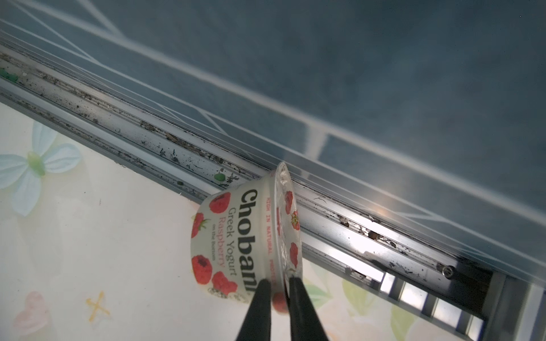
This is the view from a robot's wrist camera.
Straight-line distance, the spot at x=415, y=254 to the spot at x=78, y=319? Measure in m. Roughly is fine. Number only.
0.33
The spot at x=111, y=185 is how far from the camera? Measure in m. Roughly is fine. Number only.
0.20
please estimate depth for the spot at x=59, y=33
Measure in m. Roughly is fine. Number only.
0.12
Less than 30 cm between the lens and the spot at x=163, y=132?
yep
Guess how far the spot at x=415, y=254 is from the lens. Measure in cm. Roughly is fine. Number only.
18
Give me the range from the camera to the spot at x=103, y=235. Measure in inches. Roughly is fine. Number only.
8
